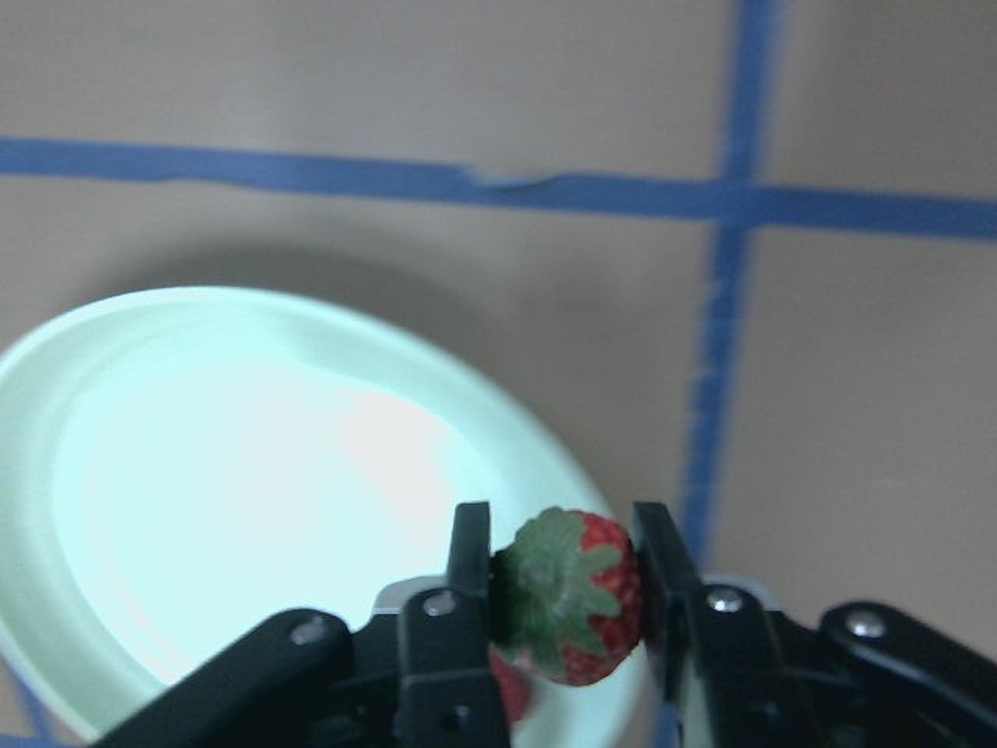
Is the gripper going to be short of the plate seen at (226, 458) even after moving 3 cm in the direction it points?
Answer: Yes
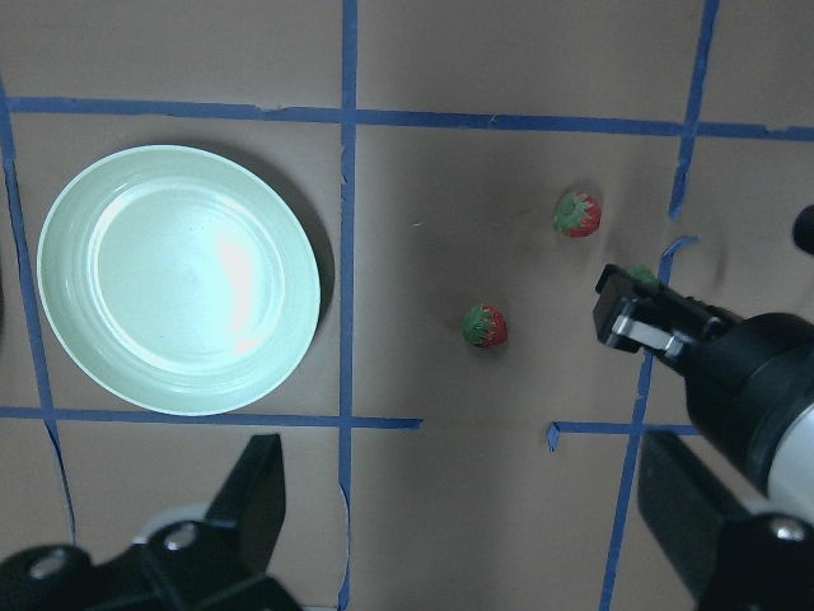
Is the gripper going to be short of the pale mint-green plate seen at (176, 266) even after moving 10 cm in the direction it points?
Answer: Yes
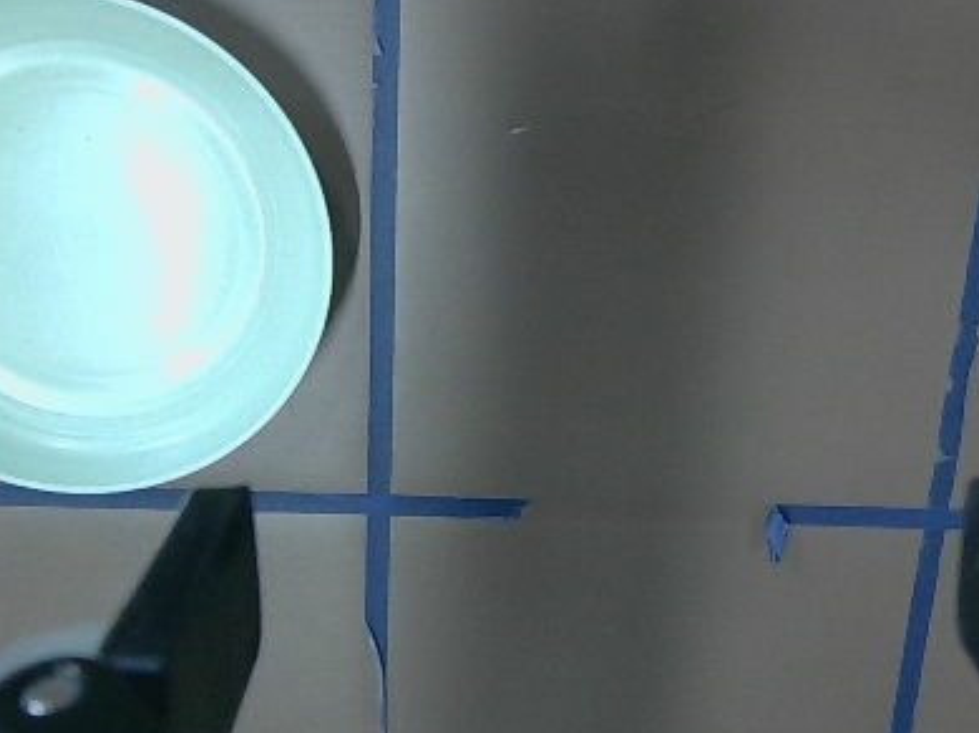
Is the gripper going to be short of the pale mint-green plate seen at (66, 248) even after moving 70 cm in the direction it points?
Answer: No
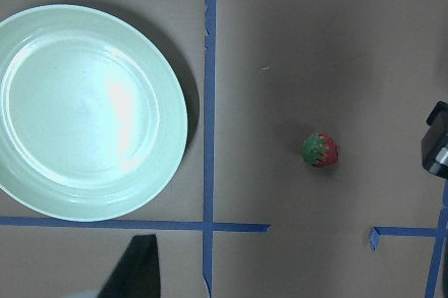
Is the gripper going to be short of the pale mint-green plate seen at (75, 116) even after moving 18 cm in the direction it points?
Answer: Yes
